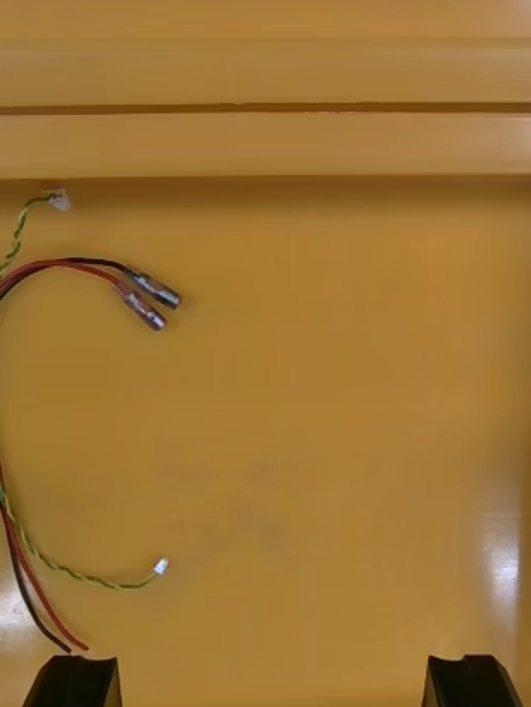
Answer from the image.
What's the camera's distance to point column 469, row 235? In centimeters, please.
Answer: 24.3 cm
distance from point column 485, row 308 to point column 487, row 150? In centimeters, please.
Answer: 9.1 cm
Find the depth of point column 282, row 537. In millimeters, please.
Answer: 275 mm
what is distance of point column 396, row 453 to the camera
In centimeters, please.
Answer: 26.7 cm
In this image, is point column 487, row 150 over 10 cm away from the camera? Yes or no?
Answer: Yes
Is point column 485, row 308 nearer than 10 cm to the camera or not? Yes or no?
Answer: No
